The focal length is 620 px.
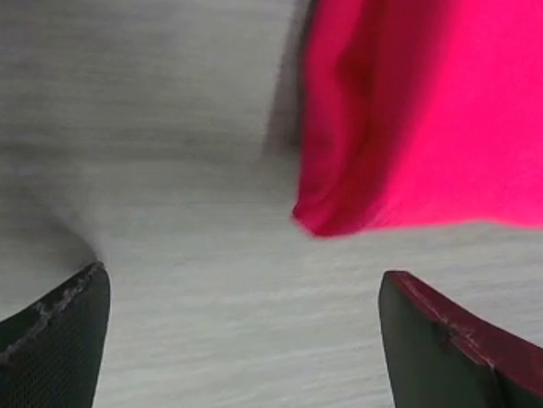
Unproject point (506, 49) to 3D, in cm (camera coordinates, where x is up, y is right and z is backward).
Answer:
(3.4, 5.2, -13.7)

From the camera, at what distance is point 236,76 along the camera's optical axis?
0.465 ft

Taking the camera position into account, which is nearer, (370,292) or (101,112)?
(101,112)

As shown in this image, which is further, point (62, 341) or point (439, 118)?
point (439, 118)

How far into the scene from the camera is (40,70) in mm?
121

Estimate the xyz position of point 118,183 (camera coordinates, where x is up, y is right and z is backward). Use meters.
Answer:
(0.005, -0.035, -0.142)

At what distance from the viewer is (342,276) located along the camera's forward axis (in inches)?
7.51

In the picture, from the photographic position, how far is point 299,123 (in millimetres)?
156

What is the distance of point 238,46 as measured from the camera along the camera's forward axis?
0.454 ft

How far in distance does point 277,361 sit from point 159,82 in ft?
0.336

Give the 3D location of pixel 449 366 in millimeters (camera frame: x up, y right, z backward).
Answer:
(-26, 29, -99)

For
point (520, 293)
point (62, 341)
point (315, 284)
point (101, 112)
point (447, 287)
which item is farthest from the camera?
point (520, 293)

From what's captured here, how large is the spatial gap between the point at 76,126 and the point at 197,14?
1.38 inches

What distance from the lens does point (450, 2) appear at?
121 mm

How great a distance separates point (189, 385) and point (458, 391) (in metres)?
0.107

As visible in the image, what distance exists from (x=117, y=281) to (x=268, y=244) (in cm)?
4.2

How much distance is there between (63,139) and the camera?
0.428 feet

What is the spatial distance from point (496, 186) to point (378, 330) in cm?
7.4

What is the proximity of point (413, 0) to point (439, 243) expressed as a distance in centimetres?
9.9

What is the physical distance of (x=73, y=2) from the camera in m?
0.118

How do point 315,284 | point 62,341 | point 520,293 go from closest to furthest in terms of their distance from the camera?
1. point 62,341
2. point 315,284
3. point 520,293

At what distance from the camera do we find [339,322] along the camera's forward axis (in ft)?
0.660

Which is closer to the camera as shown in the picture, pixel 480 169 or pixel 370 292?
pixel 480 169
